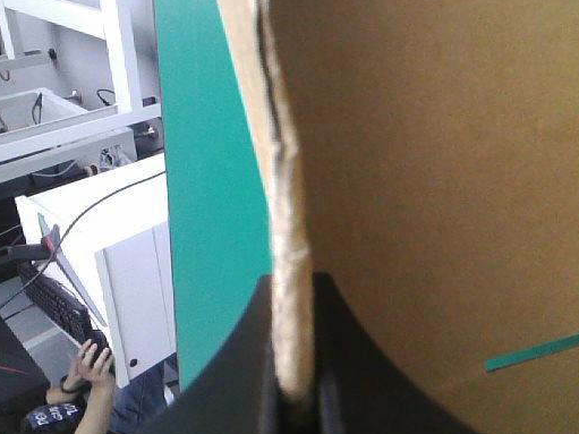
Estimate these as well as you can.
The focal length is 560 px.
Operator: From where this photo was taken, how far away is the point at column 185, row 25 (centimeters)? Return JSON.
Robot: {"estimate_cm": 38}
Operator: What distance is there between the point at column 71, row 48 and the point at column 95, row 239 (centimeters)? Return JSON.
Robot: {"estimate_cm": 124}
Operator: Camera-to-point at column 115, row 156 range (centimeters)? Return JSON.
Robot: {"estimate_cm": 207}
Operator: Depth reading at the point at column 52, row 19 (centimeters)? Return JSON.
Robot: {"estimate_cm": 202}
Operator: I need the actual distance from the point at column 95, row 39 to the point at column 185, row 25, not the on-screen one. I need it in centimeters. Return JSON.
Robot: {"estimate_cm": 190}
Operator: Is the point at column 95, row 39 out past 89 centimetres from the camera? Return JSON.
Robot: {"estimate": true}
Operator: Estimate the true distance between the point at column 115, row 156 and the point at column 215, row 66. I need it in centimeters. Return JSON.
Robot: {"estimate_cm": 179}
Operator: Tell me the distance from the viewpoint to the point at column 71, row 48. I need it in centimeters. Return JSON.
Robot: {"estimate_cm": 225}
